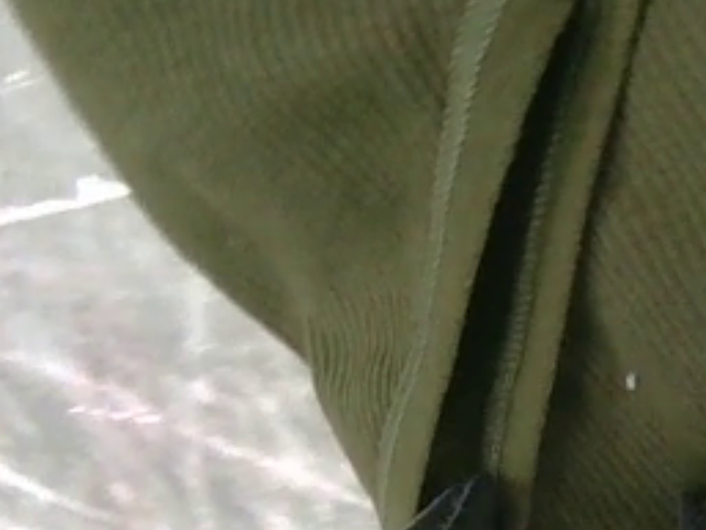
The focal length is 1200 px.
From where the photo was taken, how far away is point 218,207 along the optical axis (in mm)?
164

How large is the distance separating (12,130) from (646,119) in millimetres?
107

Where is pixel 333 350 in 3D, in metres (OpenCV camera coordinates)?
(-0.002, 0.011, 0.161)

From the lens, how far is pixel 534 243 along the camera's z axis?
13.3cm

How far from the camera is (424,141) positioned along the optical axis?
14.0 centimetres

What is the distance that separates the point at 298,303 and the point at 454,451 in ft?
0.101

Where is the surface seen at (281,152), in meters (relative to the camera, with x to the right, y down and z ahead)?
(-0.008, -0.013, 0.152)

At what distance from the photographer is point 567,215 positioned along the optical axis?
0.420 ft

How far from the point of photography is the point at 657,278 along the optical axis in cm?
12.6

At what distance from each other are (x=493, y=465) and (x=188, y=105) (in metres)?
0.058

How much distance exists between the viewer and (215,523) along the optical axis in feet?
0.680

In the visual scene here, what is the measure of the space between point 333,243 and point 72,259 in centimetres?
6.0

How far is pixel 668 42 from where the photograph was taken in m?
0.118

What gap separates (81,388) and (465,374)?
0.297ft

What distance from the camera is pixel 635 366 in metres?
0.132

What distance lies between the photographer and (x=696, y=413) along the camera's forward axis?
12.9cm

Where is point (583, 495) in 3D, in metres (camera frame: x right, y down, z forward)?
(0.028, 0.028, 0.143)

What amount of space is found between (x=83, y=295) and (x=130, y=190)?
0.031 meters
